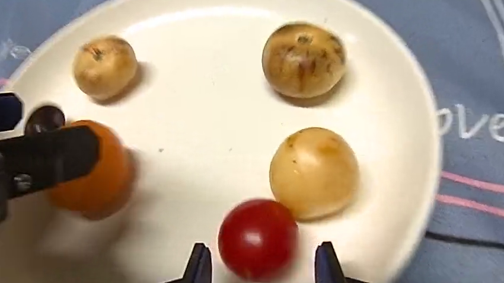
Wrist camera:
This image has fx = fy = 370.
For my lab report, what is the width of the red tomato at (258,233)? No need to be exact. 29 mm
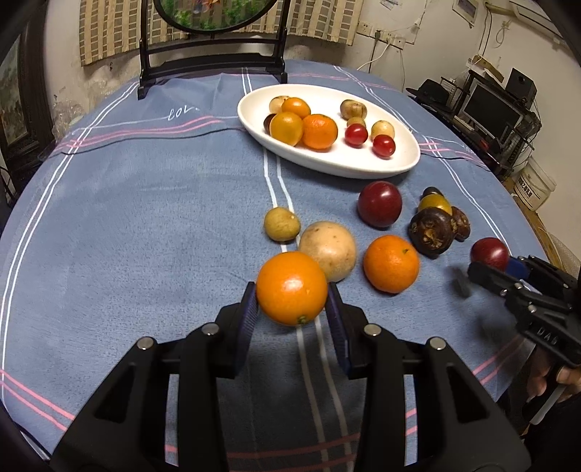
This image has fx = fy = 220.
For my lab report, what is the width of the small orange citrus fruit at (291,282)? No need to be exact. 35 mm
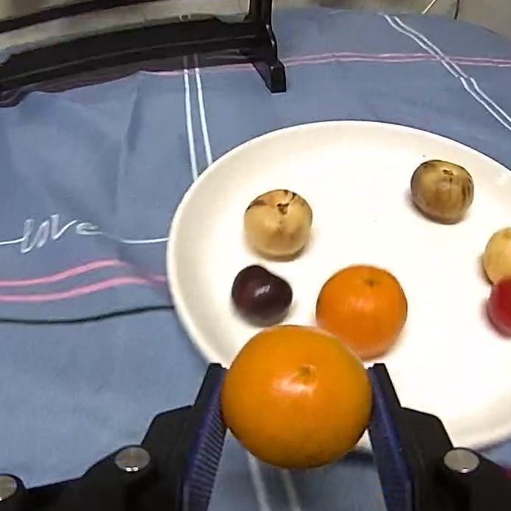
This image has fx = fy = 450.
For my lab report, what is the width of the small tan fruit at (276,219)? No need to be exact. 39 mm
